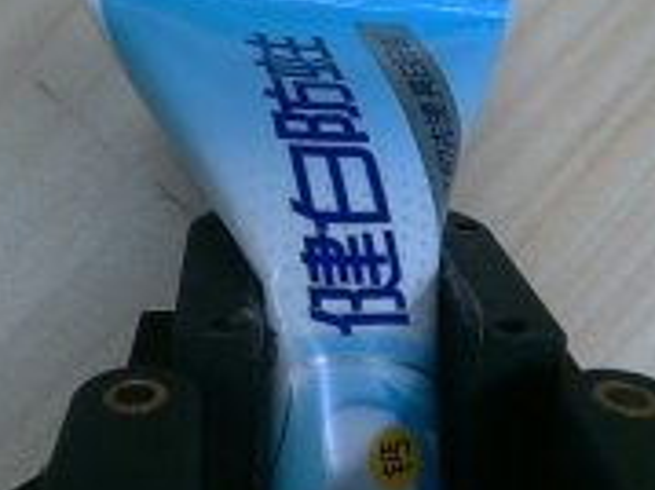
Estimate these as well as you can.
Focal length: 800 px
Point <389, 488> is less than 2 inches from camera, true?
no

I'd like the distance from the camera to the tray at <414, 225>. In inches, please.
tray not found

What's the distance to point <305, 217> from the camera position, in inches?
3.3 inches

Is a soft blue-and-white plastic toothpaste tube visible?
yes

